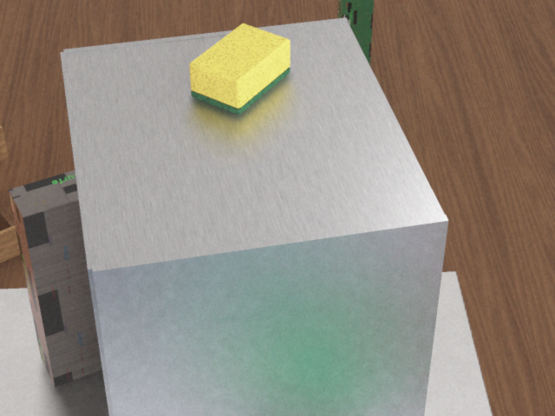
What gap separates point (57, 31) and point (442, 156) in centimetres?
134.7

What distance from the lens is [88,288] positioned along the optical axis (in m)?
1.363

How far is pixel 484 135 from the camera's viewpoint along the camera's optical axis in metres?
3.269

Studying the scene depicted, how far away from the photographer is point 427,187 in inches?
37.80

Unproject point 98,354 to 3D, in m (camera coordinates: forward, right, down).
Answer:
(1.438, -0.225, 0.184)

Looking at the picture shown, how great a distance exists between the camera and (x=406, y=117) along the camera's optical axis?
10.949ft

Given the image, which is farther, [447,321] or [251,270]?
[447,321]

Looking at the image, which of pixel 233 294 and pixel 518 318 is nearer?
pixel 233 294

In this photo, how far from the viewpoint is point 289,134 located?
1.018 meters

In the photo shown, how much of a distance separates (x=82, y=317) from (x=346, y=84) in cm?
49.8

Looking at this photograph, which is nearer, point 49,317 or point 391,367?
point 391,367

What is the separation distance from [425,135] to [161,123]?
7.555ft

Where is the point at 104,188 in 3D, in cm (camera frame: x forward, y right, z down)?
(96.0, -14.5, -1.6)

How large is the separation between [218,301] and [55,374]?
558 millimetres

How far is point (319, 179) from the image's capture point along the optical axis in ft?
3.177

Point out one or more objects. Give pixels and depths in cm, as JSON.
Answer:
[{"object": "sponge", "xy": [240, 68], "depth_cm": 103.1}]

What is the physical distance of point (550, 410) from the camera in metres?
2.497

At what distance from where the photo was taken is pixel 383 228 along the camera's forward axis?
3.017 feet
